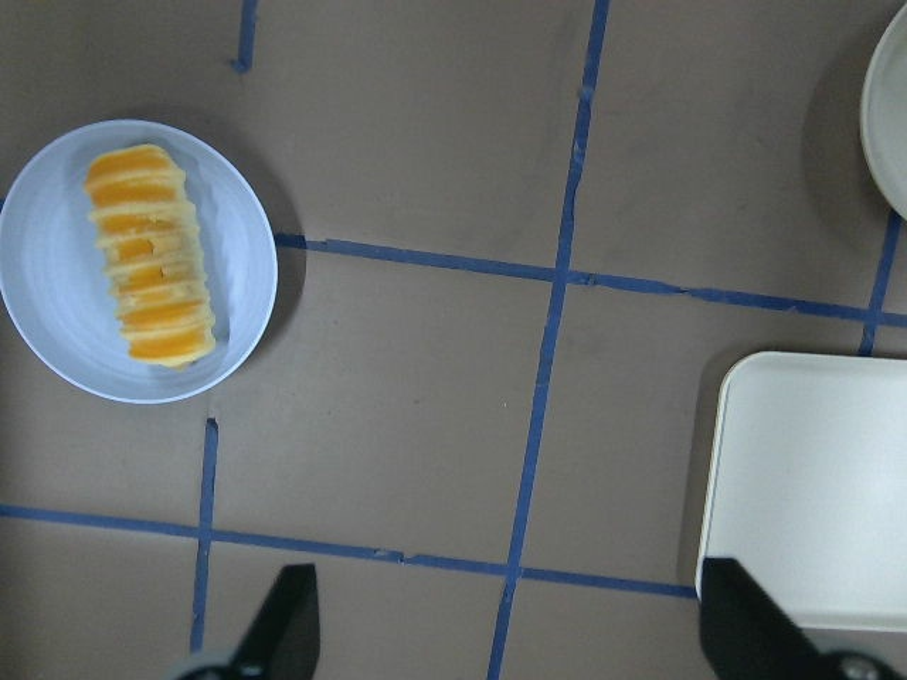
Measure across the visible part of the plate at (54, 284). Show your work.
Real span ≈ 19.9 cm
Edges: (138, 121), (138, 403)
Span in pixels = 403 - 121 = 282 px
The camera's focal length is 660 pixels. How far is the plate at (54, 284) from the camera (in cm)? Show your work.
Depth = focal length · real span / span in pixels = 660 · 19.9 / 282 = 46.6 cm
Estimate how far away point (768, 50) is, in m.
0.462
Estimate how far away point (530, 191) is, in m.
0.479
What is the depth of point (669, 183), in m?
0.477
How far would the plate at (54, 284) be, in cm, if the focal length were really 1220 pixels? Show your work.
Depth = focal length · real span / span in pixels = 1220 · 19.9 / 282 = 86.1 cm
